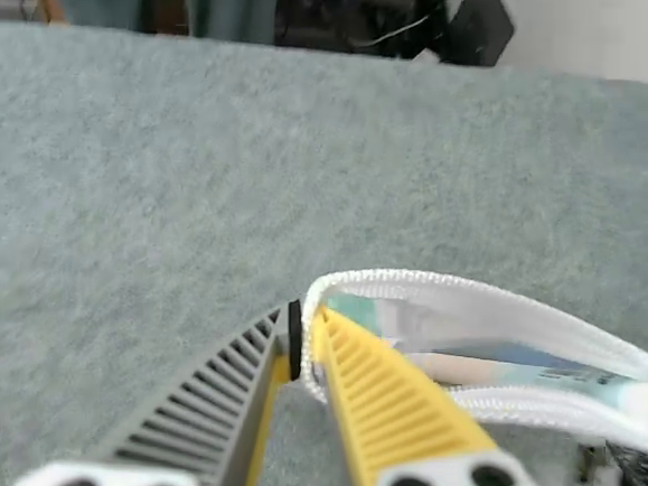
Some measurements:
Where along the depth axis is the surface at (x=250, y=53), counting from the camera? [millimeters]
582
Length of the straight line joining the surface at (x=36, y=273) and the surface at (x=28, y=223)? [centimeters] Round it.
5
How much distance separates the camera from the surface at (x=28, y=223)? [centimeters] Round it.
41
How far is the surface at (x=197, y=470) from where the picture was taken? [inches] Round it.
3
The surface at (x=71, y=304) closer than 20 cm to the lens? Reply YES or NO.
NO
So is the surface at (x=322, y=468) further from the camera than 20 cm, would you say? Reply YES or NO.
YES
